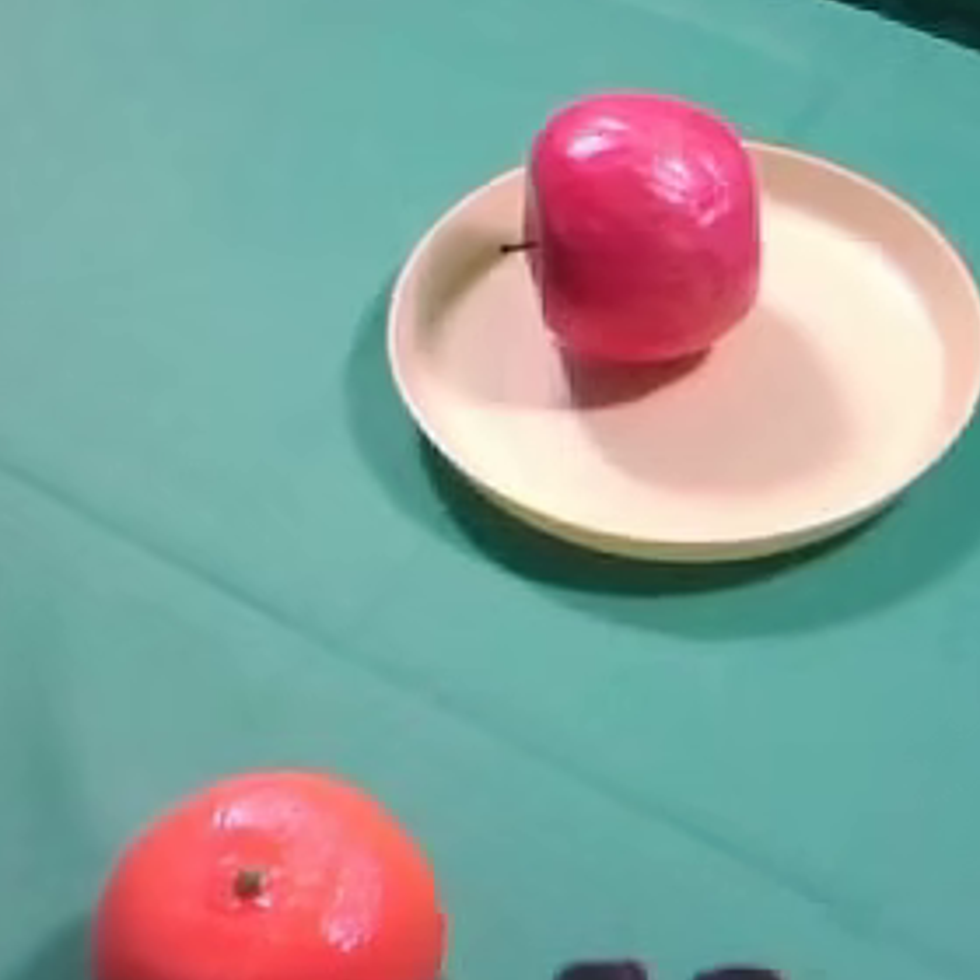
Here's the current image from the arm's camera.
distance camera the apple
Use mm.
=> 483 millimeters
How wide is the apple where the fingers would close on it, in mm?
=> 67 millimeters
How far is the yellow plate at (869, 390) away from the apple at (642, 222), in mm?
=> 100 millimeters
